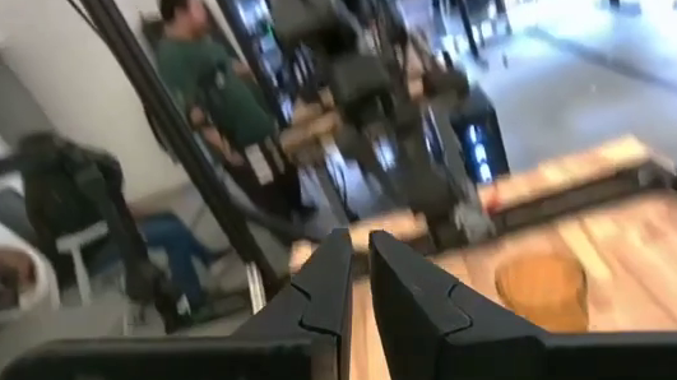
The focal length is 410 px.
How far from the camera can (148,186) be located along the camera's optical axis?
14.442 ft

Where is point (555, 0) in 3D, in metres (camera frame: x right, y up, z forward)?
(2.302, 2.009, 4.362)

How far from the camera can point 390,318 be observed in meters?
0.089

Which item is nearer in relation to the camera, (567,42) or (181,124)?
(181,124)

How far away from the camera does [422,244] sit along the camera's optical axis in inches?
31.97

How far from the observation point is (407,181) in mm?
406

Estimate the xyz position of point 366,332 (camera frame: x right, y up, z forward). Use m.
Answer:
(0.047, -0.236, 0.702)

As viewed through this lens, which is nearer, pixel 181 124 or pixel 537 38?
pixel 181 124

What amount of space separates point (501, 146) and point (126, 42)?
1.969 meters

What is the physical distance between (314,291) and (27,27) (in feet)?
16.423

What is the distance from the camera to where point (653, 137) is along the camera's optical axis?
87.61 inches

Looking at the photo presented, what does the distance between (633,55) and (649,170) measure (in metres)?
3.075

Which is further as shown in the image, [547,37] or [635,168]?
[547,37]

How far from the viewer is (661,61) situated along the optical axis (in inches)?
112.77

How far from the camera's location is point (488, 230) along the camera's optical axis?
0.762m

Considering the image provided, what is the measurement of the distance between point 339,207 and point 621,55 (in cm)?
272.1

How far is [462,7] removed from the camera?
4391mm
